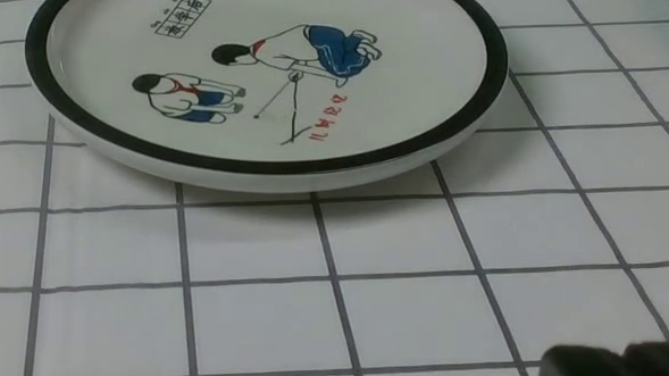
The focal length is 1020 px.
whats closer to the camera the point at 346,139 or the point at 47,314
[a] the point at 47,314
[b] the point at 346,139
a
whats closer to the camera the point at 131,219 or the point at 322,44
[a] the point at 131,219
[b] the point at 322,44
a
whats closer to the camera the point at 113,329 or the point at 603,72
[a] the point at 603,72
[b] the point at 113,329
b
